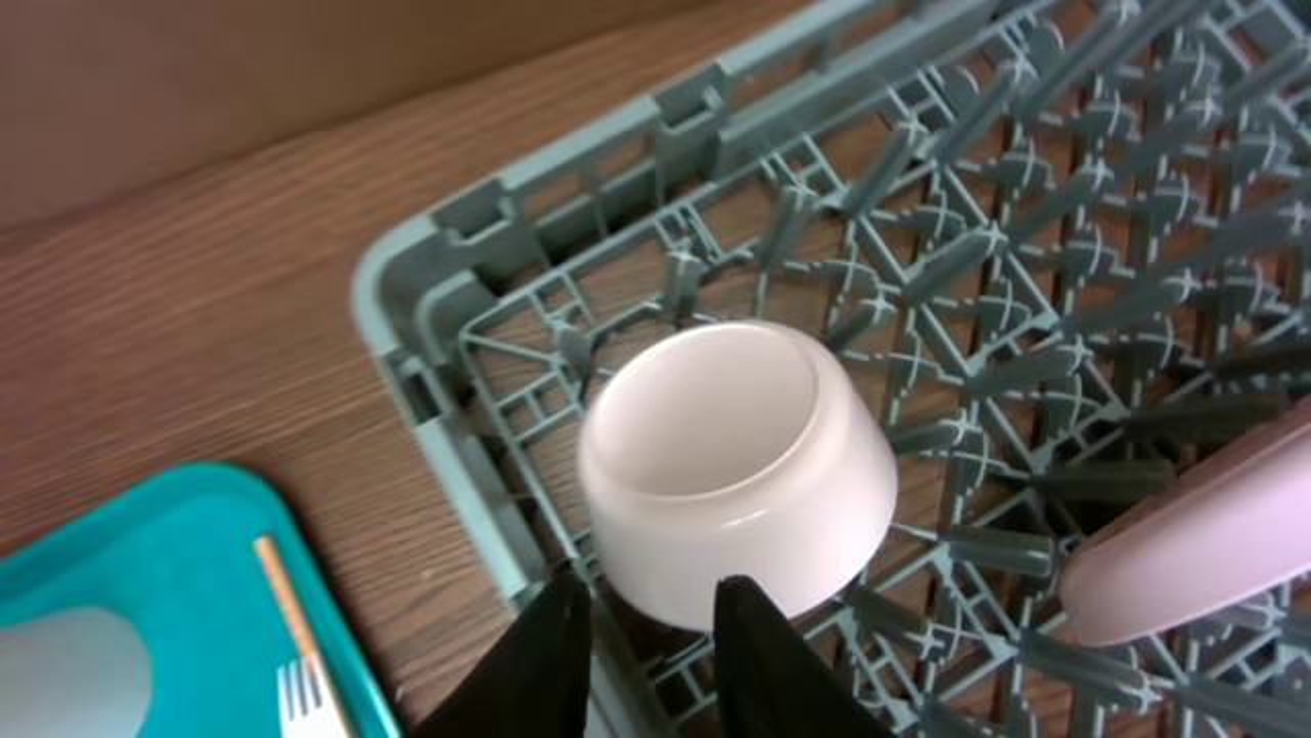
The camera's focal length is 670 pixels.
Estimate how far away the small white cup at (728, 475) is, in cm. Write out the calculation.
True size ≈ 10.3 cm
Opposite edges: (588, 506), (885, 442)
Size in pixels = √((885 − 588)² + (506 − 442)²) = 304 px
Distance from the camera = focal length × true size / size in pixels = 670 × 10.3 / 304 = 22.7 cm
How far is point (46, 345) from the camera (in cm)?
34.1
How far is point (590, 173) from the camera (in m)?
0.278
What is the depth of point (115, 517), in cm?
31.1
